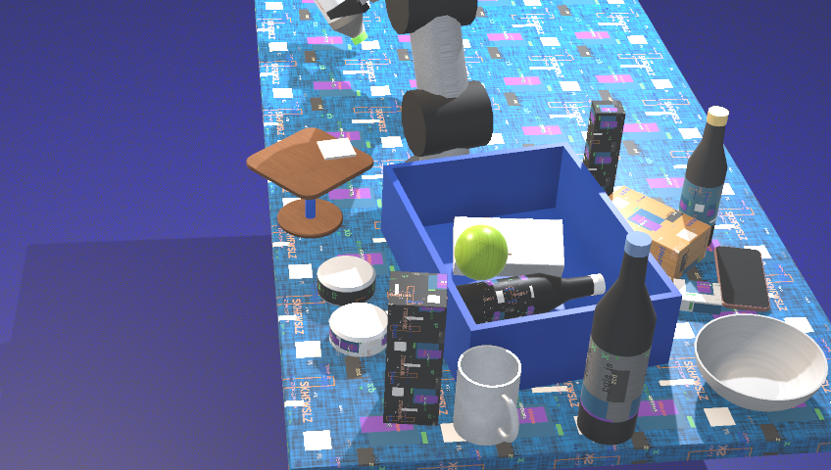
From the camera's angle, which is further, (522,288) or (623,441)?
(522,288)

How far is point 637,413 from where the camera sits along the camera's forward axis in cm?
170.5

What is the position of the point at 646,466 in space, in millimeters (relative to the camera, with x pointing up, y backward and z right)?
(-449, -2576, 447)

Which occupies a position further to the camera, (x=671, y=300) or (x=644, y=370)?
(x=671, y=300)

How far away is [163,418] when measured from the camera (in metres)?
2.62

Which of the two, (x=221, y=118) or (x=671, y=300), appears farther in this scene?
(x=221, y=118)

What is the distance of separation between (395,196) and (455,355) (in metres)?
0.30

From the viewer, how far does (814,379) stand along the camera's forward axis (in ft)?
5.85

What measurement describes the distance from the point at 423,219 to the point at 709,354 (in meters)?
0.50

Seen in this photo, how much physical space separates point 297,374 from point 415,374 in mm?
200

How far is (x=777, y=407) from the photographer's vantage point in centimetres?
172.3

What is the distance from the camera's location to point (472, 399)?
165.8 centimetres

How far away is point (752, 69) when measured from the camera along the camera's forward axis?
392.7 cm

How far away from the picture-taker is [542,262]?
1.89m

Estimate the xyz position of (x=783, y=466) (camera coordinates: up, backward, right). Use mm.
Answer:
(-452, -2593, 718)

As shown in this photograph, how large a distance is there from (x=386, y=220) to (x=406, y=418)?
1.337 ft

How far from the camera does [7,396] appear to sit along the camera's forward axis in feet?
8.70

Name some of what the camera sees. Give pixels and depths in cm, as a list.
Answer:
- phone (742, 278): 199.9 cm
